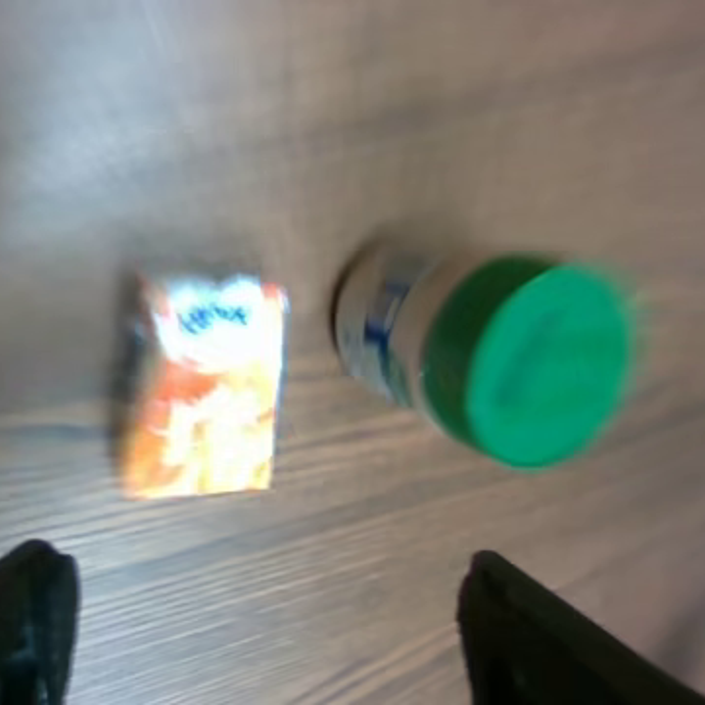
The snack bag appears at a camera distance of 22 centimeters.
The snack bag is approximately 5 centimeters in width.
End to end, the snack bag spans about 8 centimeters.
